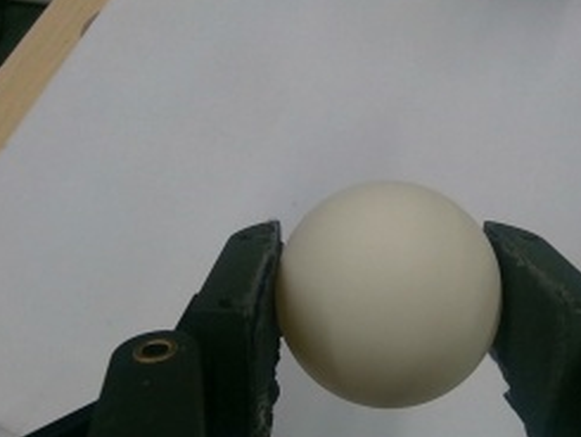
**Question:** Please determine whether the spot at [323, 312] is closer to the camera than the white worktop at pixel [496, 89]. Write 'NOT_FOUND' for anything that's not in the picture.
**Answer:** yes

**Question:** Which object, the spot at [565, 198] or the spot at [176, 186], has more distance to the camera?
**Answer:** the spot at [176, 186]

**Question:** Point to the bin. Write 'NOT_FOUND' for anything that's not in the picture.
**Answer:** NOT_FOUND

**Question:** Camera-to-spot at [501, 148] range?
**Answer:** about 29.3 cm

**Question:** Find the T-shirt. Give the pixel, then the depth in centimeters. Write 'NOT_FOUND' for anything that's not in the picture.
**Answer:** NOT_FOUND

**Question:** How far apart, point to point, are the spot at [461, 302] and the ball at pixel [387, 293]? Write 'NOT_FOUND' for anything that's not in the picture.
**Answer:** about 1.2 cm

